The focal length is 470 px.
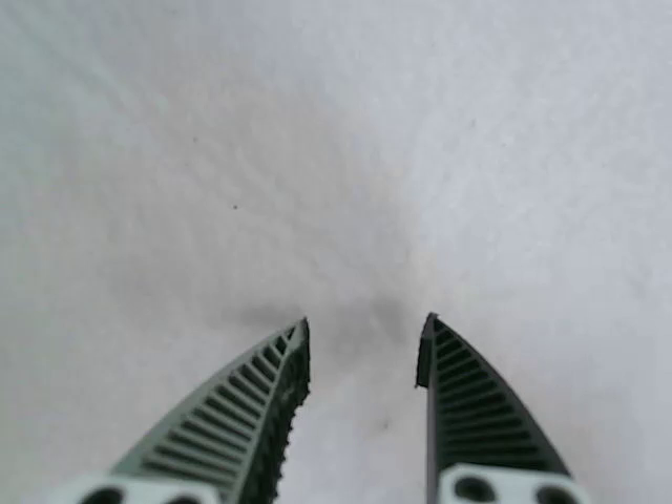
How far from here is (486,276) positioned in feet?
0.450

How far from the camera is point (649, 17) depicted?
5.20 inches

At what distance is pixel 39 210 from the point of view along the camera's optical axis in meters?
0.132

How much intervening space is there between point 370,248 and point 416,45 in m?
0.057

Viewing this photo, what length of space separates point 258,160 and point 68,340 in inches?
2.97

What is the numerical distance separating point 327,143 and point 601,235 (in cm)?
8.3

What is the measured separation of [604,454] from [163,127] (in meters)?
0.162

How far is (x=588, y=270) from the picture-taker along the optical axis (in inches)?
5.44

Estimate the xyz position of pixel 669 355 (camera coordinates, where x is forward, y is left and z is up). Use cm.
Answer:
(14.4, -10.1, -3.1)

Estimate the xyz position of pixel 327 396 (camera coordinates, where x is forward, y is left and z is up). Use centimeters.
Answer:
(14.3, 0.3, -4.3)

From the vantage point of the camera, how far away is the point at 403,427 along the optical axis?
0.482 feet

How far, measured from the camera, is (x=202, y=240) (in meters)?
0.135

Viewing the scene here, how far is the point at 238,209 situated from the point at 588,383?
116 millimetres

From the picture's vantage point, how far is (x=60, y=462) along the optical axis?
0.141m

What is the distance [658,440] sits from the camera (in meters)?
0.147

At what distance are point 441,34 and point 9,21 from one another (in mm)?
115

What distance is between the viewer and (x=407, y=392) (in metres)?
0.143

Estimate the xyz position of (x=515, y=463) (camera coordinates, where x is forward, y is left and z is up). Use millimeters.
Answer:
(79, -30, -35)
